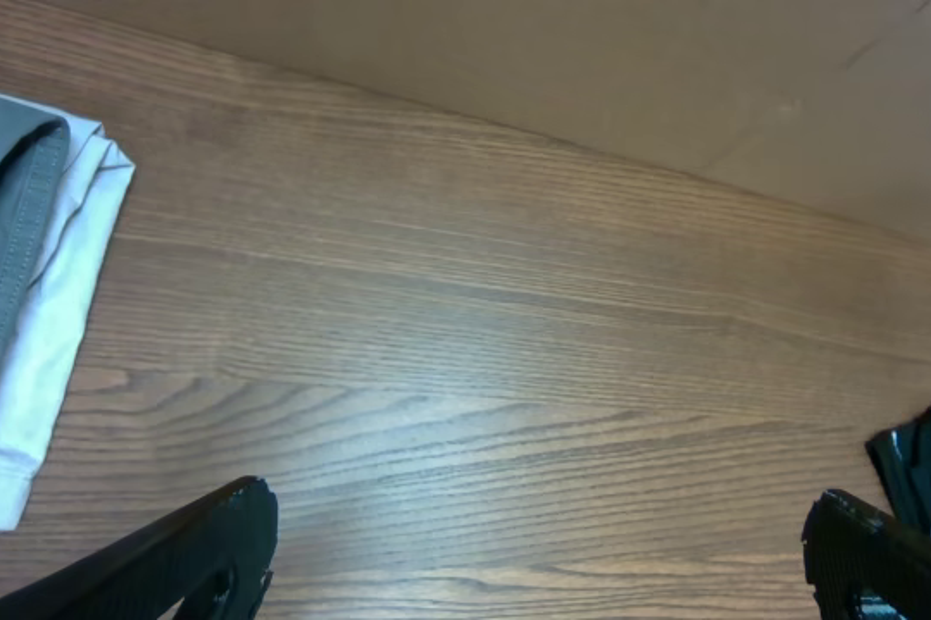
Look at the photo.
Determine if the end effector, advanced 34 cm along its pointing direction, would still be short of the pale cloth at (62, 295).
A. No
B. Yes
A. No
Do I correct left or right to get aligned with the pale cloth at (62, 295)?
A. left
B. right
A. left
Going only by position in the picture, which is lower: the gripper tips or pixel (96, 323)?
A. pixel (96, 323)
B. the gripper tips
B. the gripper tips
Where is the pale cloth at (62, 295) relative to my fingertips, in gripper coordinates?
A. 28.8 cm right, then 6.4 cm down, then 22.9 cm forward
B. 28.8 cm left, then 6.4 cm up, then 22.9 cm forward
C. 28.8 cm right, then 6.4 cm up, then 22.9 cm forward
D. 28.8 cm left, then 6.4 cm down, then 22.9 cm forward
D. 28.8 cm left, then 6.4 cm down, then 22.9 cm forward
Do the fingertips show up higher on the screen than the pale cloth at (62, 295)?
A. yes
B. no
B. no
